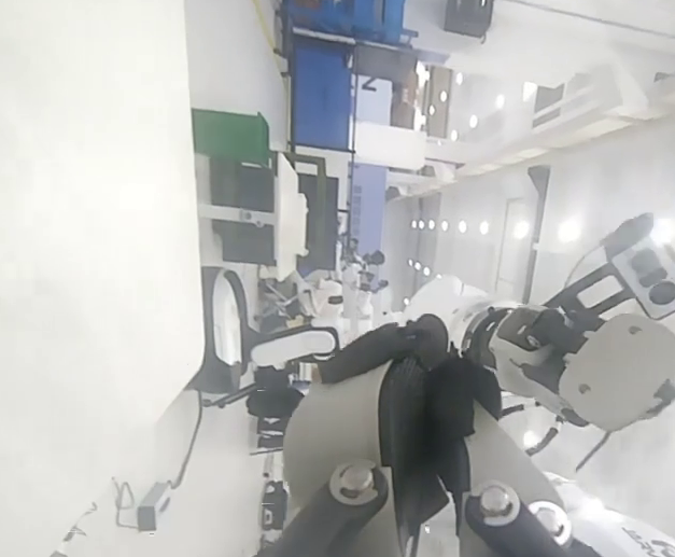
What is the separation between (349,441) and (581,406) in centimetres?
15.2

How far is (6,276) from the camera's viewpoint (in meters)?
0.397

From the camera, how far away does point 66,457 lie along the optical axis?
449 millimetres

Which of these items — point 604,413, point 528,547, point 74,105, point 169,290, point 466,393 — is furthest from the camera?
point 169,290

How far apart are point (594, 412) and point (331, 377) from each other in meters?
0.147

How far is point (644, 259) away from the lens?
0.275 metres

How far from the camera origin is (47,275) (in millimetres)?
446

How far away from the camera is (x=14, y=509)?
37.9cm

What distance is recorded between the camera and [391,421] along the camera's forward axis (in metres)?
0.102

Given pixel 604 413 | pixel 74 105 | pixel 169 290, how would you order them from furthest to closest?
pixel 169 290
pixel 74 105
pixel 604 413

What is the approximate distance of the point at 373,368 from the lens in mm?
117

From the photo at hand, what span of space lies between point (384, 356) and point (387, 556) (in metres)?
0.048

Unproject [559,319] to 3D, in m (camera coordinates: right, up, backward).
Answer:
(0.119, -0.022, -0.239)

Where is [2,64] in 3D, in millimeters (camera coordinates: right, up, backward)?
(-214, 132, -416)

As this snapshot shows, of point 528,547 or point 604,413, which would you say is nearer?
point 528,547

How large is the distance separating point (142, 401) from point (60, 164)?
272 mm

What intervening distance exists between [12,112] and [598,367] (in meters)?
0.427

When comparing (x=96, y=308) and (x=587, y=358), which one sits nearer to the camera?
(x=587, y=358)

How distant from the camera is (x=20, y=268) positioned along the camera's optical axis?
0.414 meters

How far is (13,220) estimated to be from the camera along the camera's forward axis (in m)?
0.410

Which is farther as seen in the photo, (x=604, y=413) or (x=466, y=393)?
(x=604, y=413)

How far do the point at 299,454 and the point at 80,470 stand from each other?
0.447m

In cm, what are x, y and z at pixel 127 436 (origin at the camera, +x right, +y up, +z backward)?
(-22.6, -18.4, -56.9)
